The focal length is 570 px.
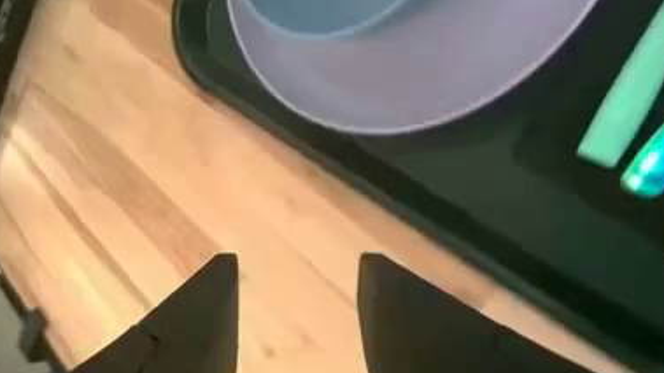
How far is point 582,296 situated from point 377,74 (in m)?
0.166

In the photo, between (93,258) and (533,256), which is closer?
(533,256)

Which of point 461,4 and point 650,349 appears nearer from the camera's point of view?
point 650,349

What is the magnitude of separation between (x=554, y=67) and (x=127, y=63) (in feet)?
1.191

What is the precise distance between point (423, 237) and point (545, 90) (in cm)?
10.8

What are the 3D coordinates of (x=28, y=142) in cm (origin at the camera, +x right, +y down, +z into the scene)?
(-33.9, -4.9, 59.5)

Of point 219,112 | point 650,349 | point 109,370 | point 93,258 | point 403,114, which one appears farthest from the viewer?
point 93,258

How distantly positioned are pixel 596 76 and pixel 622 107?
0.086ft

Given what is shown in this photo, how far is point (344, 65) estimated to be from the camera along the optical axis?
375 millimetres

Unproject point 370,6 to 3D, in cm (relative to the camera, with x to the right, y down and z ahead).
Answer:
(2.3, -11.2, 36.0)

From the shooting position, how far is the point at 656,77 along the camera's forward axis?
28.9 cm

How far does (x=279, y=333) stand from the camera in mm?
417

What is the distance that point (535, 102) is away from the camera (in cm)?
32.7

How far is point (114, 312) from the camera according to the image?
514 mm

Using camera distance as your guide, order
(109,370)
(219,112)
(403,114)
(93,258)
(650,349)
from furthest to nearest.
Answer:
1. (93,258)
2. (219,112)
3. (403,114)
4. (650,349)
5. (109,370)

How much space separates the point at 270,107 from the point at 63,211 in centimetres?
28.9

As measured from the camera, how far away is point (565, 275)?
318mm

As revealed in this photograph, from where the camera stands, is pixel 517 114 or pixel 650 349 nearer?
pixel 650 349

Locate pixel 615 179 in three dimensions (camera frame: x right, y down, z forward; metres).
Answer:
(0.138, -0.004, 0.304)

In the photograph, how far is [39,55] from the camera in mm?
587

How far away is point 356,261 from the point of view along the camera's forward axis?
38.6 centimetres

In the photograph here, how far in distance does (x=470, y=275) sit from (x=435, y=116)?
97mm

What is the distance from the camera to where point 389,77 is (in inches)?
13.92
